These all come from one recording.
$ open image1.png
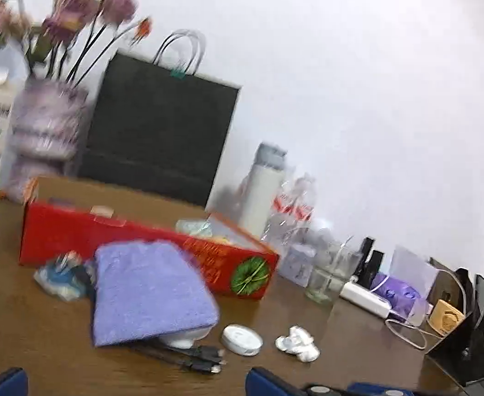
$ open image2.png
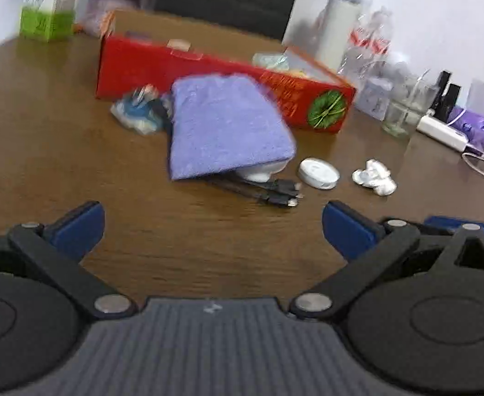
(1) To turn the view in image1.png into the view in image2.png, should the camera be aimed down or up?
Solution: Down
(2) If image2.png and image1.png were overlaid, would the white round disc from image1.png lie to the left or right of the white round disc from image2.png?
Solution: Left
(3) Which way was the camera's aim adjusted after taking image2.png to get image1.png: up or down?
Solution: Up
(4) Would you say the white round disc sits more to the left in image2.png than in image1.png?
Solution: No
